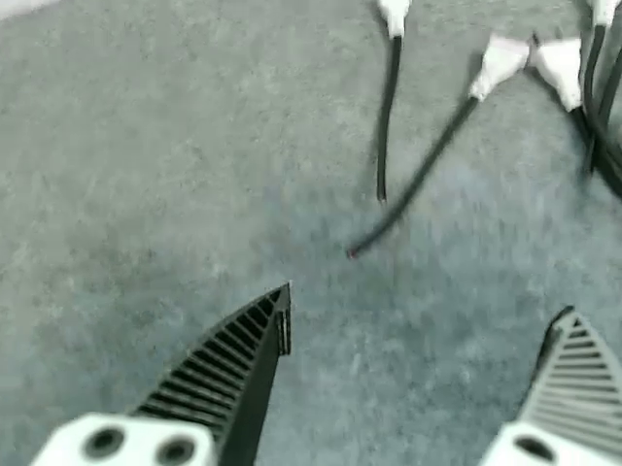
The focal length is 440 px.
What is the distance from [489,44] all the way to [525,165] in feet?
0.29

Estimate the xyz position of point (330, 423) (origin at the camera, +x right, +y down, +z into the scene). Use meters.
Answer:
(0.009, 0.086, 0.200)

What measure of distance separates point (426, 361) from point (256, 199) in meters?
0.13

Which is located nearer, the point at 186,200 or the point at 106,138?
the point at 186,200

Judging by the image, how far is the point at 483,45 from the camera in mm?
268

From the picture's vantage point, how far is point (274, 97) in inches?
11.42

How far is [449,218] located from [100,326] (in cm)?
20.0

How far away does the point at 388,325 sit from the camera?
0.21 m

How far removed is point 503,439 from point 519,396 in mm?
135

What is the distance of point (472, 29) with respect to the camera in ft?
0.90

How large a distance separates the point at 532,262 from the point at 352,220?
0.294ft

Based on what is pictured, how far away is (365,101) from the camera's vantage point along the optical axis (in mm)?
271

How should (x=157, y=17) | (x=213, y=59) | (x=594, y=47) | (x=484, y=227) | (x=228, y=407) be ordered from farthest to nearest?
(x=157, y=17) > (x=213, y=59) > (x=594, y=47) > (x=484, y=227) > (x=228, y=407)

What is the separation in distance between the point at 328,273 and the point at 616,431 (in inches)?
6.32

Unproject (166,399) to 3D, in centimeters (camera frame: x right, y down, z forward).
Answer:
(-2.8, 3.2, 8.6)

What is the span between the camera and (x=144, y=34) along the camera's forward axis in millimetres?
350

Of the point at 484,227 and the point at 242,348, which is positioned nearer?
the point at 242,348

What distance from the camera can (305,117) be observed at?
0.906 ft

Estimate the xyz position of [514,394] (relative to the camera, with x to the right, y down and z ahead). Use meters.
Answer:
(0.087, 0.069, 0.187)

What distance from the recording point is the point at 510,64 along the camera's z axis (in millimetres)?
249

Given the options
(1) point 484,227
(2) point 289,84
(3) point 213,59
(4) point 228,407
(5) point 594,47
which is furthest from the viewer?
(3) point 213,59

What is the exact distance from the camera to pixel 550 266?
0.20 meters

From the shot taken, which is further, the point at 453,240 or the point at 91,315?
the point at 91,315
